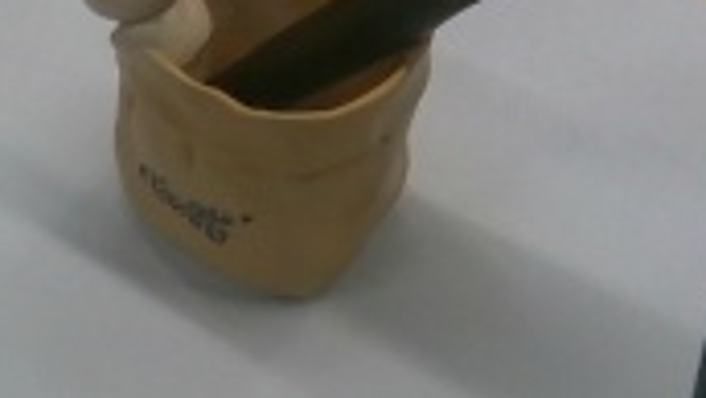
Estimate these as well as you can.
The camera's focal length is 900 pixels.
<question>Who is nearer to the camera, point (141, 133) or point (662, 88)?</question>
<answer>Point (141, 133) is nearer.</answer>
<question>What margin of depth does point (691, 194) have over point (355, 203)?</question>
<answer>Point (691, 194) is farther by 6.3 cm.</answer>
<question>i need the depth for point (412, 379)</question>
<answer>It's 24.9 cm away.</answer>
<question>How far away from the viewer does point (38, 297) sit?</question>
<answer>That's 25.4 cm.</answer>
